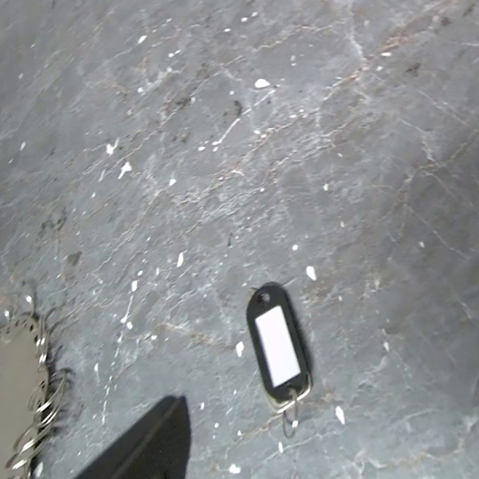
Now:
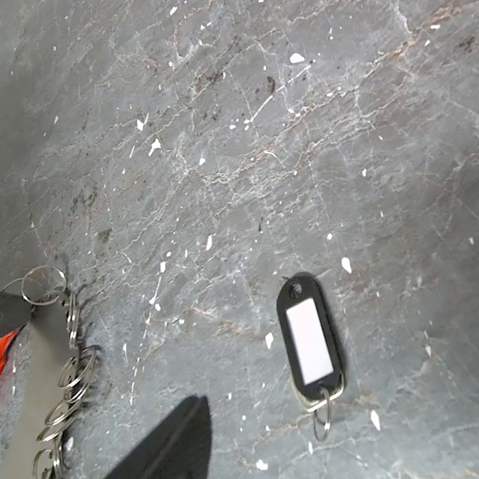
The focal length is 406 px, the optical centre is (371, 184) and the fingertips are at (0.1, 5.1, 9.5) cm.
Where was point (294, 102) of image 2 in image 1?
[260, 124]
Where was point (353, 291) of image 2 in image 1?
[318, 297]
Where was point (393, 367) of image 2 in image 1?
[355, 364]
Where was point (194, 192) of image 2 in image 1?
[164, 212]
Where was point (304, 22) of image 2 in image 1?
[268, 49]
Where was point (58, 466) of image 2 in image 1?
out of view
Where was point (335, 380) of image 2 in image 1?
[302, 381]
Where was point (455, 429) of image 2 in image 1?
[411, 416]
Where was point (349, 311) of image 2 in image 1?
[314, 316]
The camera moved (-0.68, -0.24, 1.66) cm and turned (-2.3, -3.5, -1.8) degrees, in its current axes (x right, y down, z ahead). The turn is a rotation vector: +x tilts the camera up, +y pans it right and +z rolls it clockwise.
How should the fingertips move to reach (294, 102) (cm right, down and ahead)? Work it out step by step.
In image 1: (260, 124)
Lens distortion: small
With the camera's turn undone = (260, 124) rotated by (2.3, 3.5, 1.8) degrees = (288, 105)
Parallax in x = 288 − 294 = -6 px, too small to triangulate
Estimated depth ≈ 20.6 cm
Right of the camera ≈ -3.9 cm
Down from the camera ≈ -3.9 cm
From the fingertips = (right, down, depth) − fingertips = (-3.9, -3.9, 20.6) − (0.1, 5.1, 9.5) = (-4.0, -9.0, 11.1) cm
Between the fingers? no
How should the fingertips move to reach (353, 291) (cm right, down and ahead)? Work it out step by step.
In image 1: (318, 297)
Lens distortion: small
With the camera's turn undone = (318, 297) rotated by (2.3, 3.5, 1.8) degrees = (340, 278)
Parallax in x = 340 − 353 = -13 px
Pixels from centre = 340 − 371 = -31 px
Depth = (focal length × move right − pixels from centre × move ahead) / parallax = (406 × (-0.68) − (-31) × 1.66) / (-13) = (-276.08 − (-51.46)) / (-13) = -224.62 / (-13) = 17.3 cm
Right of the camera ≈ -0.8 cm
Down from the camera ≈ 4.2 cm
From the fingertips = (right, down, depth) − fingertips = (-0.8, 4.2, 17.3) − (0.1, 5.1, 9.5) = (-0.9, -0.9, 7.8) cm
Between the fingers? no
